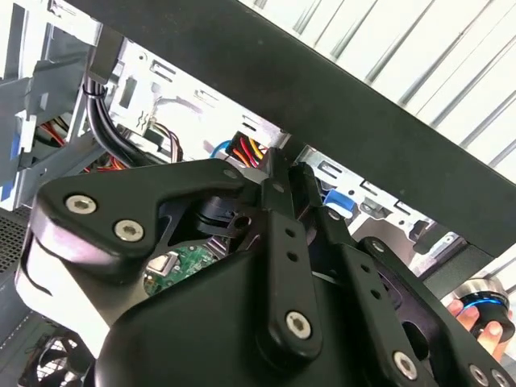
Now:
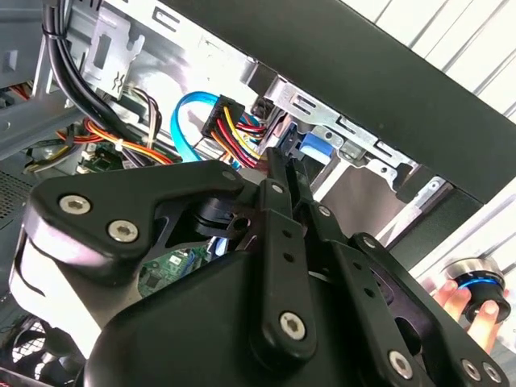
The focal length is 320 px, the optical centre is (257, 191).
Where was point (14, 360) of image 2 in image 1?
[39, 379]
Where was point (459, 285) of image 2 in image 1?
[464, 304]
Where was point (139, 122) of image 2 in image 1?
[158, 150]
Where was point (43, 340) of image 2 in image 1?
[64, 359]
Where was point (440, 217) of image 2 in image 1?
[454, 267]
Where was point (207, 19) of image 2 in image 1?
[246, 99]
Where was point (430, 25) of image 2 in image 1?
[440, 63]
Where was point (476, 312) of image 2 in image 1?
[481, 330]
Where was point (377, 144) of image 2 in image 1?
[397, 204]
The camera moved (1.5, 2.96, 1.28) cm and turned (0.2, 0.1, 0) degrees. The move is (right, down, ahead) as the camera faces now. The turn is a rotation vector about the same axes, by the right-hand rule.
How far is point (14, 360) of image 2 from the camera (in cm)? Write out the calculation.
Match in image 1: (39, 379)
Lens distortion: small
With the camera's turn undone = (39, 379) rotated by (-0.2, -0.1, 0) degrees = (38, 381)
Shift in x = 38 - 14 = 24 px
Pixels from centre = 38 - 257 = -219 px
Depth = (focal length × move right - pixels from centre × move ahead) / shift = (320 × 1.5 - (-219) × 1.28) / 24 = (480 - (-280.32)) / 24 = 760.32 / 24 = 31.7 cm
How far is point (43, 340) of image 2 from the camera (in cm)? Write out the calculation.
Match in image 1: (64, 359)
Lens distortion: small
With the camera's turn undone = (64, 359) rotated by (-0.2, -0.1, 0) degrees = (63, 361)
Shift in y = 361 - 340 = 21 px
Pixels from centre = 361 - 191 = 170 px
Depth = (focal length × move down - pixels from centre × move ahead) / shift = (320 × 2.96 - 170 × 1.28) / 21 = (947.2 - 217.6) / 21 = 729.6 / 21 = 34.7 cm
